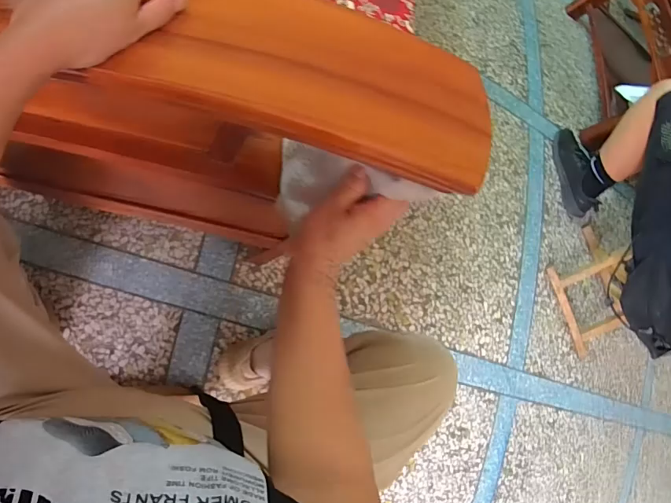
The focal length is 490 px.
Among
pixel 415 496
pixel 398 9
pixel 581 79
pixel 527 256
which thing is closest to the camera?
pixel 398 9

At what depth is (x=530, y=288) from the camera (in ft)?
3.96

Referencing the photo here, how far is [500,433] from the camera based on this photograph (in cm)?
108.9

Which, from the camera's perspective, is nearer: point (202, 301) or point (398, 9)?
point (398, 9)

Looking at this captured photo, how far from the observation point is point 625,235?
1456 millimetres

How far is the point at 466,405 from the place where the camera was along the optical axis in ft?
3.48

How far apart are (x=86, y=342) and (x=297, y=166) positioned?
0.55m

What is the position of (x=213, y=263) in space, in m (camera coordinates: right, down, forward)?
(-0.227, 0.022, 0.883)

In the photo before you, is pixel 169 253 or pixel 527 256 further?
pixel 527 256

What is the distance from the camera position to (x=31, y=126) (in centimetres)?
41.4

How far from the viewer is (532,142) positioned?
1281 mm

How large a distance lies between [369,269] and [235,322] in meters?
0.30

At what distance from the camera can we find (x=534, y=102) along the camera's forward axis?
4.313 ft

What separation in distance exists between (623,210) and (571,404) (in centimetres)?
69.7

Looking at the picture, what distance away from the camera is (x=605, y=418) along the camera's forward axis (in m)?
1.27

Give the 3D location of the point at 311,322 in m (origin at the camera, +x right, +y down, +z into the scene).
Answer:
(-0.020, 0.059, 0.404)

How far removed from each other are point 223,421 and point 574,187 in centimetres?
119.1

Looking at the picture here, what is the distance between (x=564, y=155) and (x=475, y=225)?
409 mm

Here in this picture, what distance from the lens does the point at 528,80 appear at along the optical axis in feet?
4.33

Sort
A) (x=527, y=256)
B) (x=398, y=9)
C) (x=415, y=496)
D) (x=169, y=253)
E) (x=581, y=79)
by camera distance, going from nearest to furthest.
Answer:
(x=398, y=9)
(x=169, y=253)
(x=415, y=496)
(x=527, y=256)
(x=581, y=79)

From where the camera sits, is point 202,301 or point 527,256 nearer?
point 202,301

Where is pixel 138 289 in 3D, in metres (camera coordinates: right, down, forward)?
(-0.352, 0.065, 0.818)

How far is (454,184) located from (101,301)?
66.4 cm
